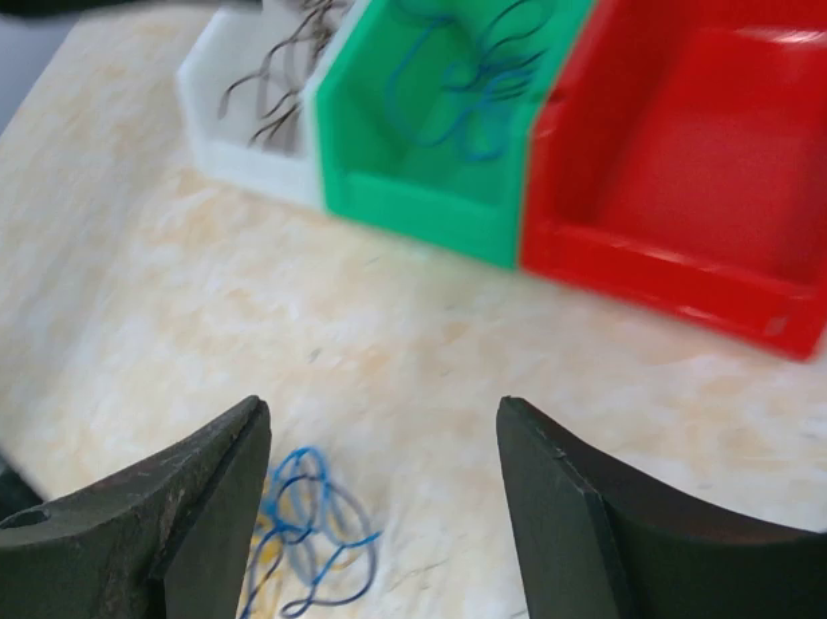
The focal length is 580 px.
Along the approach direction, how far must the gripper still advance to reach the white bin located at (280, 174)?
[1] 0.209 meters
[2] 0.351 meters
[1] 0.209 meters
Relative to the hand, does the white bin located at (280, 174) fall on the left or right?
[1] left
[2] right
[1] left
